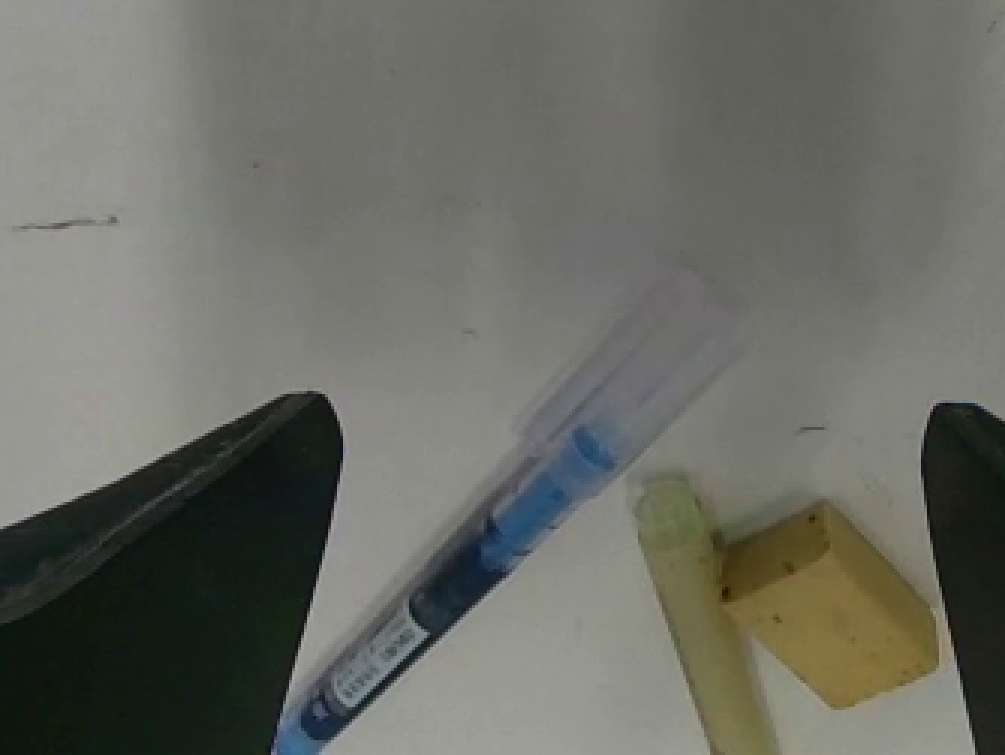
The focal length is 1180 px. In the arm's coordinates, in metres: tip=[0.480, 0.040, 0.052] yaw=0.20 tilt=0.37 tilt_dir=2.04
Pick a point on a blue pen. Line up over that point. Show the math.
Blue pen: pixel (675, 341)
Going straight down, the gripper lands at: (656, 317)
Gap right in the picture ~ 0.003 m
Gap up in the picture ~ -0.004 m
Picture right, in the arm's axes = (cos(yaw), sin(yaw)) = (cos(0.20), sin(0.20)) = (0.980, 0.199)
Picture up, in the arm's axes = (-sin(yaw), cos(yaw)) = (-0.199, 0.980)
Move = gap right * picture right + gap up * picture up = 0.003 * (0.980, 0.199) + (-0.004) * (-0.199, 0.980) = (0.004, -0.003) m
Target = tip + move = (0.480, 0.040) + (0.004, -0.003) = (0.484, 0.037) m
Length of the move = sqrt(0.004**2 + (-0.003)**2) = 0.005 m
Lined up already (within 0.02 m)? 0.005 < 0.02, so yes
